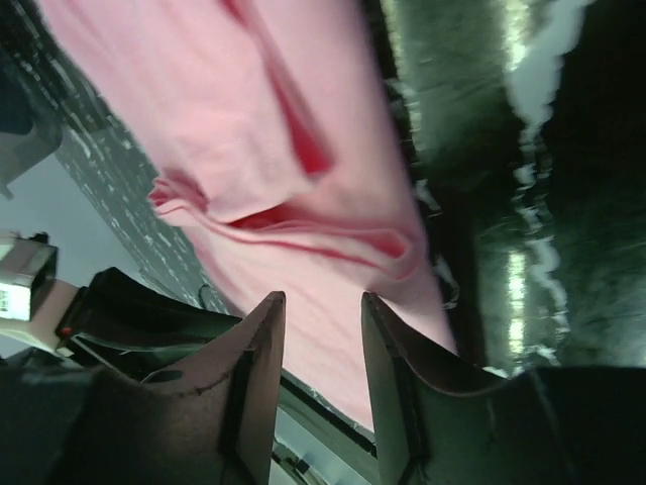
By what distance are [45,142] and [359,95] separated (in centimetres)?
49.8

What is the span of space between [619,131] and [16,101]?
55.1 cm

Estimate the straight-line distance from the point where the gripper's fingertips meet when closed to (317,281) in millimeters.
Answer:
42

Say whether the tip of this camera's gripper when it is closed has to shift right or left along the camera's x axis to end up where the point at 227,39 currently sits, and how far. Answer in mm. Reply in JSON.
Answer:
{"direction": "left", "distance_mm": 32}

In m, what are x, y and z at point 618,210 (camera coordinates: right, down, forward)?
(0.069, -0.009, 0.092)

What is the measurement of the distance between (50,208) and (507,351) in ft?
2.509

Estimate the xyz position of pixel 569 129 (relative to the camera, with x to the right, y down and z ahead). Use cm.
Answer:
(5.5, -2.6, 8.8)

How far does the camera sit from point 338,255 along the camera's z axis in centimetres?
16.2

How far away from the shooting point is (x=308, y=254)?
0.570 ft

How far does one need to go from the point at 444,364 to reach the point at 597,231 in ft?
0.184

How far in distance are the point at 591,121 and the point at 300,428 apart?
0.642 metres

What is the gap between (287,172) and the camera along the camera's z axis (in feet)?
0.495

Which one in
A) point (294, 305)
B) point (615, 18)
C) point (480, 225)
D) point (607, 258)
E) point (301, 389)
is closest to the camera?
point (615, 18)

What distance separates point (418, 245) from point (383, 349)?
53 millimetres

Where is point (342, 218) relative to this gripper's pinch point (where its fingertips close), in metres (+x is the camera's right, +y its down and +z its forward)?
(0.008, -0.030, 0.002)

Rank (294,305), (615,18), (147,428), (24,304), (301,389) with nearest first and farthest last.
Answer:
(147,428) → (615,18) → (294,305) → (24,304) → (301,389)

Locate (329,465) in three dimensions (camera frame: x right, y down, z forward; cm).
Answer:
(0.4, 37.3, 67.1)

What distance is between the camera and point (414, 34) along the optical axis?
9.9 centimetres

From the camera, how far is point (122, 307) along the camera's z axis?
31.3cm

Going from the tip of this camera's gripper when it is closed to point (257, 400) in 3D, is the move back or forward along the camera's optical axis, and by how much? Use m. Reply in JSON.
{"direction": "back", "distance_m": 0.056}

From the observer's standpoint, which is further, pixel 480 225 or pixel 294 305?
pixel 294 305

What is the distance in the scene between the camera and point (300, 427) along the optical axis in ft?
2.048

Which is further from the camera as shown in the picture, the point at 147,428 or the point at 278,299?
the point at 278,299

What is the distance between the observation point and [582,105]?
84 mm

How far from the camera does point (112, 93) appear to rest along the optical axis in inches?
9.78

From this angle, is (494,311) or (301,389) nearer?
(494,311)

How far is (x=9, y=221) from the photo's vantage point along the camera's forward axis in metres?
0.642
